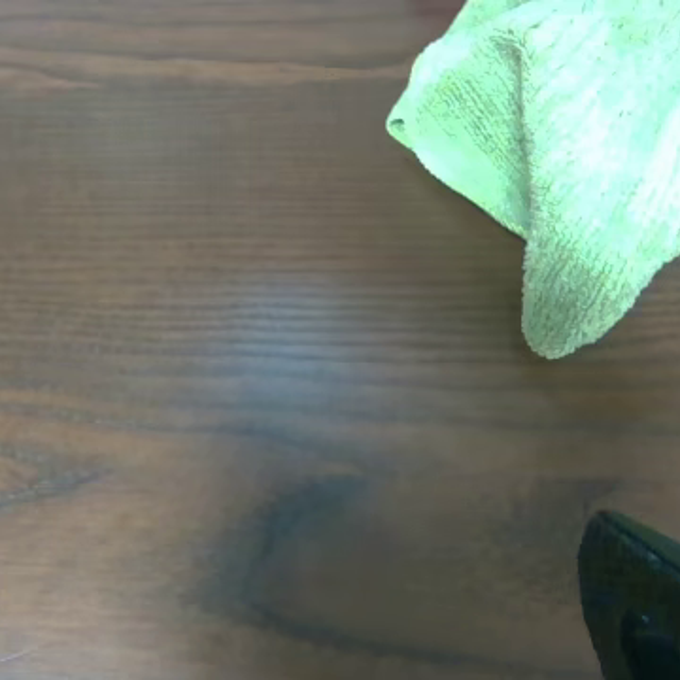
Operator: how far ahead along the gripper direction is the green cloth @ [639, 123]
Roughly is fine.
Robot: 124 millimeters
Operator: To center the green cloth on the gripper's axis, what sideways and vertical motion is required? Roughly is fine.
Robot: right: 110 millimeters / up: 54 millimeters
